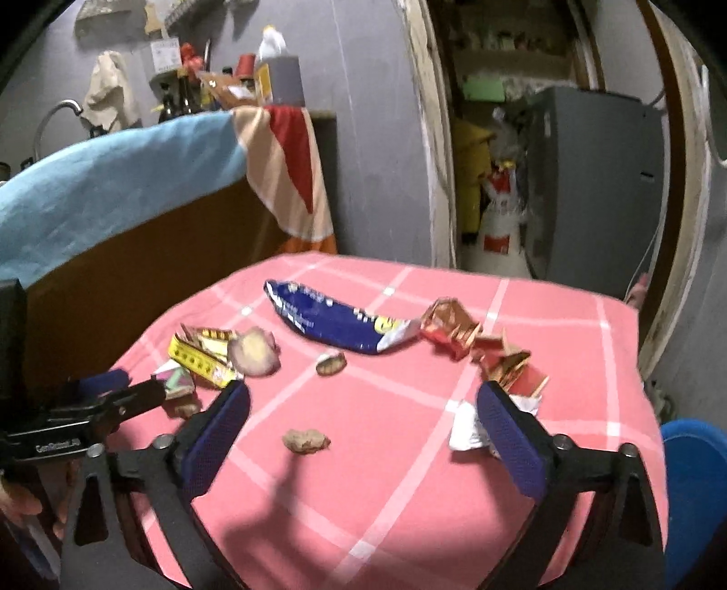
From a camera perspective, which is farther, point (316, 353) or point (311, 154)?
point (311, 154)

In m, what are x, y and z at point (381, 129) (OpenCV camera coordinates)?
(0.047, -0.393, 0.543)

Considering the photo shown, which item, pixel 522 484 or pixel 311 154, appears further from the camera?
pixel 311 154

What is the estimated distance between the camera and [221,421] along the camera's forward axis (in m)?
0.08

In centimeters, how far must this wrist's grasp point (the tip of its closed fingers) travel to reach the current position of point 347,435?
5.0

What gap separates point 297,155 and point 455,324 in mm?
442

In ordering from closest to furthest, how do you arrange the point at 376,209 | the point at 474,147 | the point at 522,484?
1. the point at 522,484
2. the point at 376,209
3. the point at 474,147

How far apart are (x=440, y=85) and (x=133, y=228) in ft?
2.07

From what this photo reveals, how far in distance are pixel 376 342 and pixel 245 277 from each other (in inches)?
7.53

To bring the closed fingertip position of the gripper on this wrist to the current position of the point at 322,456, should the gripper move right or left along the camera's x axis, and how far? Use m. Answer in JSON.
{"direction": "left", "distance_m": 0.023}

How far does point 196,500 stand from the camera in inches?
4.33

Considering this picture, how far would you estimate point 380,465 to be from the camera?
0.435 ft

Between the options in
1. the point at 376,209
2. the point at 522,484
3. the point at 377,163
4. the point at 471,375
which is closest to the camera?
the point at 522,484

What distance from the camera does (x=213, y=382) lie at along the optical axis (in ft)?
0.61

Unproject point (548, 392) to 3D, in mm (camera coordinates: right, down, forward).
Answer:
(120, 57, 143)

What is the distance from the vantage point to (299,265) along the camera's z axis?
13.52 inches

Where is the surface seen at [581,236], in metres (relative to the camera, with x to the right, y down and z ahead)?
(0.773, -0.235, 0.733)

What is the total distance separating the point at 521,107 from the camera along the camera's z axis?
94.9 cm

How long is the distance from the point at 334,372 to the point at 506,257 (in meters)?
1.43

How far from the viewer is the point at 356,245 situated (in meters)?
0.74

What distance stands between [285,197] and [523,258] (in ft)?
4.36

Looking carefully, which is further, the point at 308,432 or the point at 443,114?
the point at 443,114

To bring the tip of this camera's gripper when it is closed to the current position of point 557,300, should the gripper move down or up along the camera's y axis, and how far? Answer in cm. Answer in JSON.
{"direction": "up", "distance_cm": 3.9}

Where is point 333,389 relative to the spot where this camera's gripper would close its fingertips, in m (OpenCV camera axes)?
(-0.020, 0.024, 0.059)

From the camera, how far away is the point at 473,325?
0.647 ft

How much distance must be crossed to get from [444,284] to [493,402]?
19.8 cm

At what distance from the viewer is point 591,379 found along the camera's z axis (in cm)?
13.2
